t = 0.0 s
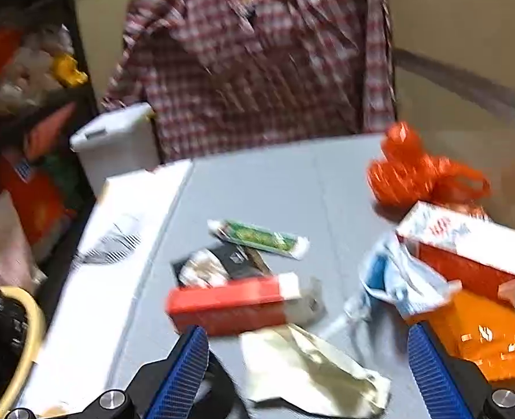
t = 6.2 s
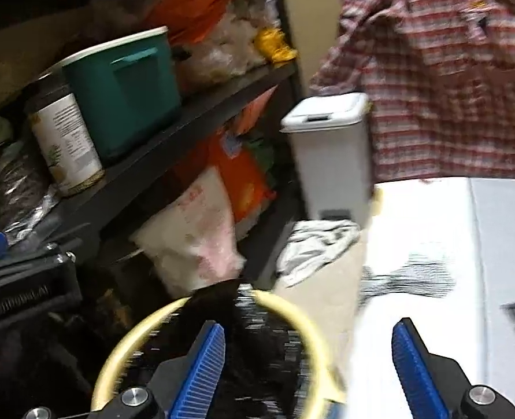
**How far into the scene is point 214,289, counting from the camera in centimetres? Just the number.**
41.6

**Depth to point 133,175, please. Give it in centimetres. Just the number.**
44.4

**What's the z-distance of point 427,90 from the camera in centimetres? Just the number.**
89.4

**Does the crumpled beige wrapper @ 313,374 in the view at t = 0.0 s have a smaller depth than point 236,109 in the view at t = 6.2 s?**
yes

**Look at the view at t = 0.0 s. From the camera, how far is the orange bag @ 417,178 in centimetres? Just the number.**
33.9

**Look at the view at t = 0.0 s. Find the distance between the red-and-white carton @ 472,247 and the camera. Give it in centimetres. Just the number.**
24.7

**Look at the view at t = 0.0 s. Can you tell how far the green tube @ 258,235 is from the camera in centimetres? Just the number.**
37.6

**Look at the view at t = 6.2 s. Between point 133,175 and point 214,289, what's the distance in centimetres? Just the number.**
18.0

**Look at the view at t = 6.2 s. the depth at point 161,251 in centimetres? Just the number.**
57.5

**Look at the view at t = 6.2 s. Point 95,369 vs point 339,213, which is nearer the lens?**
point 95,369

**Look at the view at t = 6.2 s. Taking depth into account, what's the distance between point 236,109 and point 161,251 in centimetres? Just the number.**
30.8

